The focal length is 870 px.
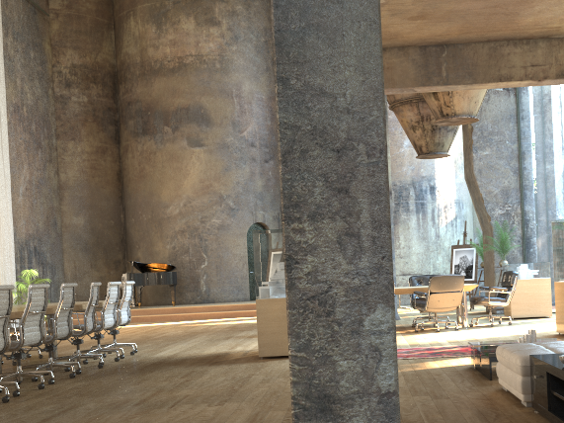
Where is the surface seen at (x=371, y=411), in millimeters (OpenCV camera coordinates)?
(370, 823, 3503)

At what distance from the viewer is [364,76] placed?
142 inches

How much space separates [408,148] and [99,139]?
919cm

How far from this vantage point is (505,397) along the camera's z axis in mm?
6203

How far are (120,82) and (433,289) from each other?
1616 cm

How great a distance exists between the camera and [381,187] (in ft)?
11.7

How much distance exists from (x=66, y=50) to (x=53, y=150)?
3009 millimetres

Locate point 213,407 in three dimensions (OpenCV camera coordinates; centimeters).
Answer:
(-52, 150, 655)

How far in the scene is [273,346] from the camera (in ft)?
33.8

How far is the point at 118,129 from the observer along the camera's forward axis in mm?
27235

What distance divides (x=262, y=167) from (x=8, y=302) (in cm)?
1809

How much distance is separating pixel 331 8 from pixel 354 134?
523mm

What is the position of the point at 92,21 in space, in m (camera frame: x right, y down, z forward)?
(-5.59, -5.58, 26.78)

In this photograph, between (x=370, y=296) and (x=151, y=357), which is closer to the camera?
(x=370, y=296)

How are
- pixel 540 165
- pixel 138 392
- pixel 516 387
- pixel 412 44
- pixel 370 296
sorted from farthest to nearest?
pixel 540 165
pixel 412 44
pixel 138 392
pixel 516 387
pixel 370 296

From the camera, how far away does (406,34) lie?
10761 mm

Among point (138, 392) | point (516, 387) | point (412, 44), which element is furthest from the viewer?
point (412, 44)

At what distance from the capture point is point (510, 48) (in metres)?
11.2

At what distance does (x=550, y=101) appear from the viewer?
29.3 metres

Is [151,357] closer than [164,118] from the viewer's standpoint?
Yes

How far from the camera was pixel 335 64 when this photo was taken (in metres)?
3.62

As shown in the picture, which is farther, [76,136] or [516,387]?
[76,136]

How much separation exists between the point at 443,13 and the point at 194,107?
15.9 meters
